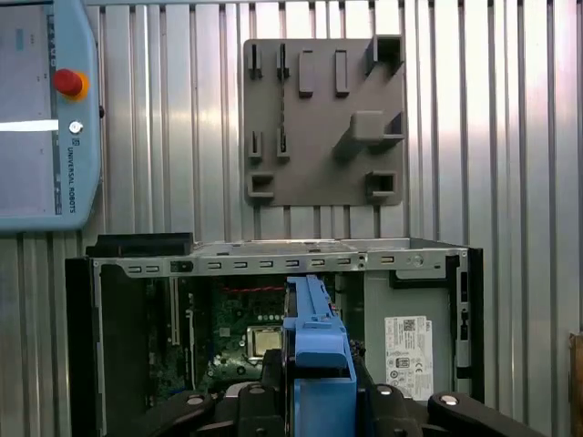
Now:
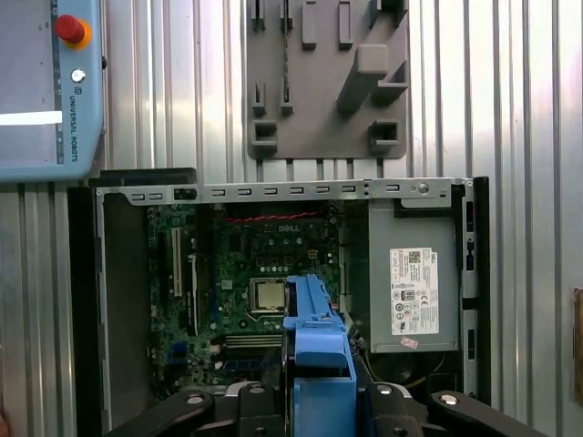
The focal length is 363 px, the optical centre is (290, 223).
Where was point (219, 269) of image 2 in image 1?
[217, 317]
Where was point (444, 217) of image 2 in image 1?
[439, 287]
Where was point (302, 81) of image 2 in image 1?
[299, 129]
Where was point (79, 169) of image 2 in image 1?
[77, 219]
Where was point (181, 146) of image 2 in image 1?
[179, 192]
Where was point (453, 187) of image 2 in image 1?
[447, 258]
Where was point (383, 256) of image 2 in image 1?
[378, 323]
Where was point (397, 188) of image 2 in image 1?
[392, 259]
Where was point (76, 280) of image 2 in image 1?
[74, 351]
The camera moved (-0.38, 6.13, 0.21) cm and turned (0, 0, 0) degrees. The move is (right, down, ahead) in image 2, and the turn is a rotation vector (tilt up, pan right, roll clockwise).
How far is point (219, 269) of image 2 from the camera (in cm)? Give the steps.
In image 1: (217, 317)
Lens distortion: small
With the camera's turn undone = (217, 317) rotated by (0, 0, 0) degrees = (217, 317)
Shift in y = 317 - 269 = 48 px
Pixels from centre = 317 - 223 = 94 px
Depth = (focal length * move down - pixels from centre * move ahead) / shift = (363 * 6.13 - 94 * 0.21) / 48 = (2225.19 - 19.74) / 48 = 2205.45 / 48 = 45.9 cm
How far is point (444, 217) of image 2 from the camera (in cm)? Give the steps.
In image 1: (439, 287)
Lens distortion: small
With the camera's turn undone = (439, 287) rotated by (0, 0, 0) degrees = (439, 287)
Shift in y = 287 - 217 = 70 px
Pixels from centre = 287 - 223 = 64 px
Depth = (focal length * move down - pixels from centre * move ahead) / shift = (363 * 6.13 - 64 * 0.21) / 70 = (2225.19 - 13.44) / 70 = 2211.75 / 70 = 31.6 cm
